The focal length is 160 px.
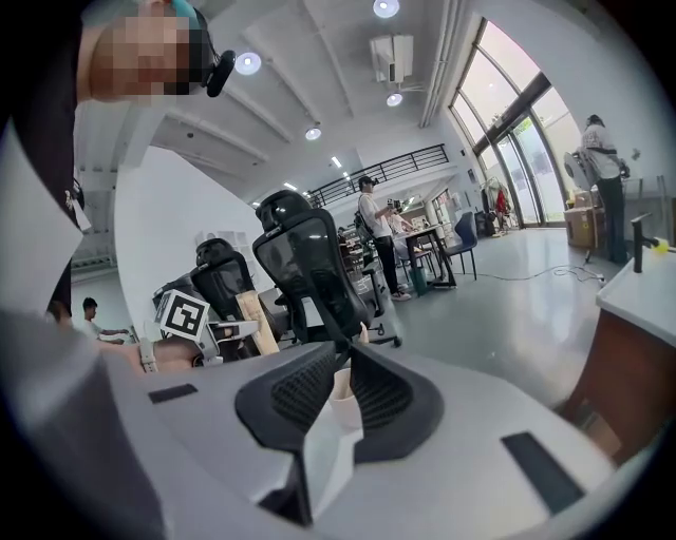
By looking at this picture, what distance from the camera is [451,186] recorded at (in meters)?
4.871

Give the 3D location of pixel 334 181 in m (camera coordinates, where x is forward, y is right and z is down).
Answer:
(5.616, -0.314, -3.211)

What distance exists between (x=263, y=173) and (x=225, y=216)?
4.003 metres

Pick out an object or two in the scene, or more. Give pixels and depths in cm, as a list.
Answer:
- cup (343,406): 21.8 cm

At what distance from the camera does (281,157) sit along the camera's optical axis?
17.523ft

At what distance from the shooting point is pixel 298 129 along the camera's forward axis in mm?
4766

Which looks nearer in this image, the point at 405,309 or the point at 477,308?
the point at 477,308

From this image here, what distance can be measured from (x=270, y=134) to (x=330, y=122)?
2.209m

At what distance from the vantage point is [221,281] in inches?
34.62

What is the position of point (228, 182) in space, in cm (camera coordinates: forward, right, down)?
(533.9, -472.6, -347.4)

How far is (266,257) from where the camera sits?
32.30 inches

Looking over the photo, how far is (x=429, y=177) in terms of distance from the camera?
15.540ft

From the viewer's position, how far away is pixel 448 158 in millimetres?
4391

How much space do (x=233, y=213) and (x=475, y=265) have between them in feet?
15.657

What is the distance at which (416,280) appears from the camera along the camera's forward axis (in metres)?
1.858

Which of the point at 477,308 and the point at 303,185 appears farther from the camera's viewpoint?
the point at 303,185

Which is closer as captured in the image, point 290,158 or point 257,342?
point 257,342

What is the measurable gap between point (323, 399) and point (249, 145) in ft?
23.721
